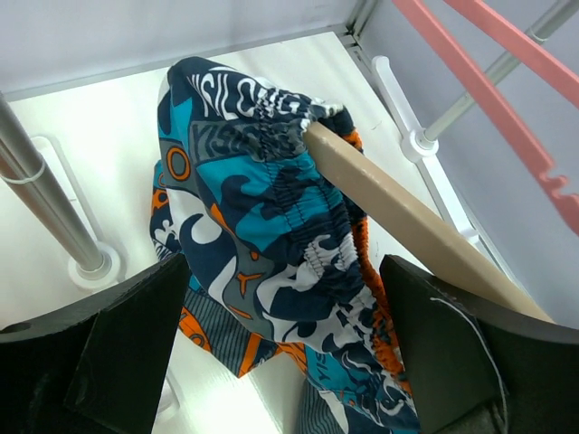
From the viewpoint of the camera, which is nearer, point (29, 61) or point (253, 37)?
point (29, 61)

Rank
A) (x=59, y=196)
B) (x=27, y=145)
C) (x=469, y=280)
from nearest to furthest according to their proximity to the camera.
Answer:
(x=469, y=280) → (x=27, y=145) → (x=59, y=196)

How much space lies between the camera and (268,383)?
0.428 meters

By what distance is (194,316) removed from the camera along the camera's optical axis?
42.7 cm

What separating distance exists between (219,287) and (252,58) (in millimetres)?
509

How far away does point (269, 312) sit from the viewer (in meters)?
0.179

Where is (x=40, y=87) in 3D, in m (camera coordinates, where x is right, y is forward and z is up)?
(-0.348, 0.484, 0.185)

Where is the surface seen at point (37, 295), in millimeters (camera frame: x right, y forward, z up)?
(-286, 394, -85)

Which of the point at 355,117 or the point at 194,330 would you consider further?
the point at 355,117

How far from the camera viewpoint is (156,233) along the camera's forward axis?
1.434 feet

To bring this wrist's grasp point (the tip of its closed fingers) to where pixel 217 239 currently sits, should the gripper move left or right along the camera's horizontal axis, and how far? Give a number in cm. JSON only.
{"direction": "left", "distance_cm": 3.9}

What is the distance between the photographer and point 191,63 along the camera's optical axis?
0.163 m

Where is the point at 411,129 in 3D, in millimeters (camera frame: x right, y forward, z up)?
(208, 608, 157)

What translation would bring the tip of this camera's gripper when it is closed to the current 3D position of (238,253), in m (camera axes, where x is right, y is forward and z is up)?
(-0.025, 0.034, 0.002)

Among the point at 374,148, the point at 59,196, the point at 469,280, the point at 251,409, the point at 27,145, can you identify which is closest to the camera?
the point at 469,280

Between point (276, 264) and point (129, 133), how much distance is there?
42.2 cm

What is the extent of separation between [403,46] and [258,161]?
25.14 inches

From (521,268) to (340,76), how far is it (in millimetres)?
469

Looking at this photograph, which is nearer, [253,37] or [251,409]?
[251,409]

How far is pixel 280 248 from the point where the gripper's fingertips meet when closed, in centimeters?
1.0

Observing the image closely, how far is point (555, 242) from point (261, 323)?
56.1 cm

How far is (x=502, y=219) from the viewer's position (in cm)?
60.9

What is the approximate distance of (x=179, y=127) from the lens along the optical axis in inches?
6.83

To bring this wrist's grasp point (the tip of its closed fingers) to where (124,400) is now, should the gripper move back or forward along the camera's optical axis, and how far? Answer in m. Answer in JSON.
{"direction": "back", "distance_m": 0.057}

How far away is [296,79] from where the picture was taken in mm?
612

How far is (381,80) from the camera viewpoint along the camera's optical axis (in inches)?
25.09

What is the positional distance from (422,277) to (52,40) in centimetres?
53.9
